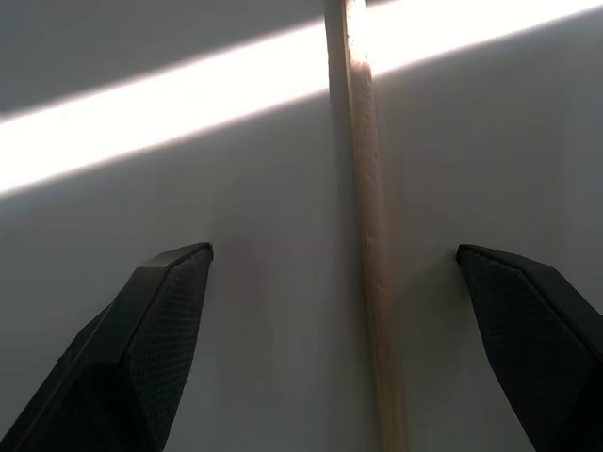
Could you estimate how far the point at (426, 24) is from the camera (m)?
0.110
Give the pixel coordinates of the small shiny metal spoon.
Not in this picture.
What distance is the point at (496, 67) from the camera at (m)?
0.108
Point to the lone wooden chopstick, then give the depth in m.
(370, 236), 0.102 m
